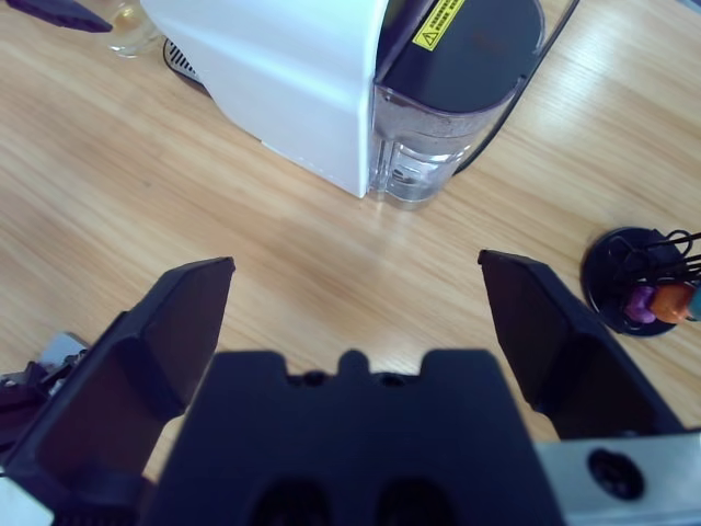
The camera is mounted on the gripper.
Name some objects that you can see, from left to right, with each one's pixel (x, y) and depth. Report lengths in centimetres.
1. clear glass cup: [133, 34], 36.9 cm
2. white coffee machine: [385, 99], 18.2 cm
3. orange coffee capsule: [670, 302], 25.4 cm

